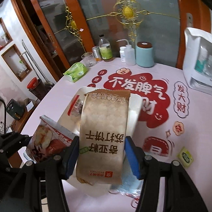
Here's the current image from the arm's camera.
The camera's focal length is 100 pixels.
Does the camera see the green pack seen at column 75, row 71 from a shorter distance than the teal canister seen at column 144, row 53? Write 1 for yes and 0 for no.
0
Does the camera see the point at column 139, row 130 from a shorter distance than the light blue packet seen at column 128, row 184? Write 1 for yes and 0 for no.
0
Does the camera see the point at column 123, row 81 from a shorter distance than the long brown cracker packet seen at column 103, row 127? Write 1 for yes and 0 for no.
0
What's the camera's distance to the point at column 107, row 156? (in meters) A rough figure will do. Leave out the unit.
0.10
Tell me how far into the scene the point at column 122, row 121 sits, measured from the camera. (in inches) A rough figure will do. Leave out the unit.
4
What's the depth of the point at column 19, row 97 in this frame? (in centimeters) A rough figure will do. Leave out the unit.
122
